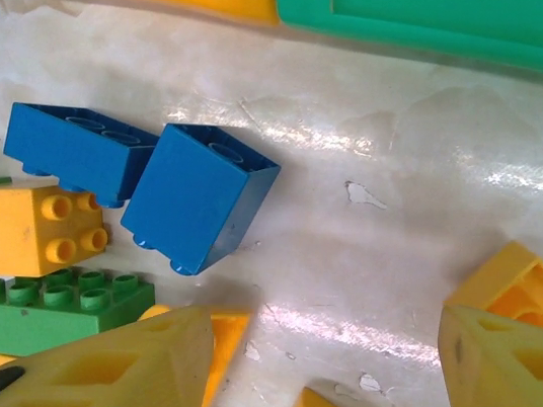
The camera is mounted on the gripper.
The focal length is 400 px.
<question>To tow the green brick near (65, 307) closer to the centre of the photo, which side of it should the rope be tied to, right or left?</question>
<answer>right</answer>
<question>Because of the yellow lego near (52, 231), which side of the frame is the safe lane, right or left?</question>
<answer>right</answer>
